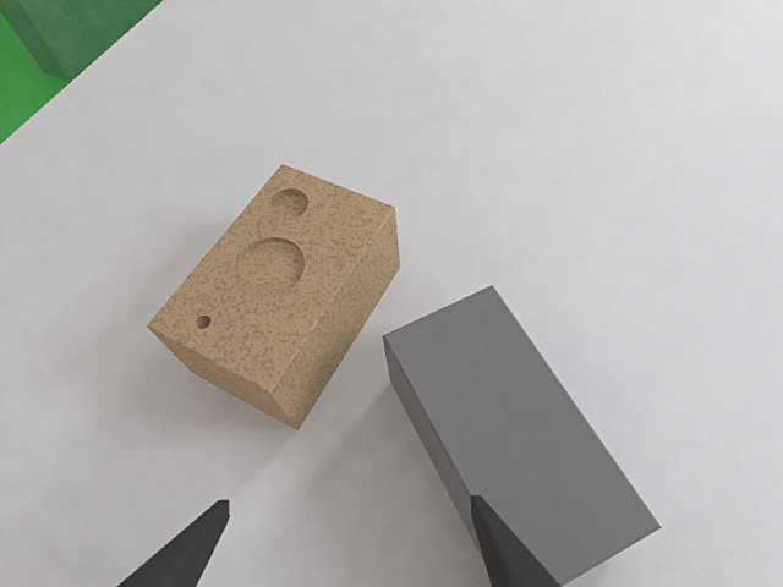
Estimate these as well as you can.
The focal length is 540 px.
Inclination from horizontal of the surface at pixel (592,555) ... 1 deg
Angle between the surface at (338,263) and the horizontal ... 0 deg
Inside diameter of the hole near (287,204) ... 2 centimeters
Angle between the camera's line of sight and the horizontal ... 59 deg
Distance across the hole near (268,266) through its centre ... 3 centimeters
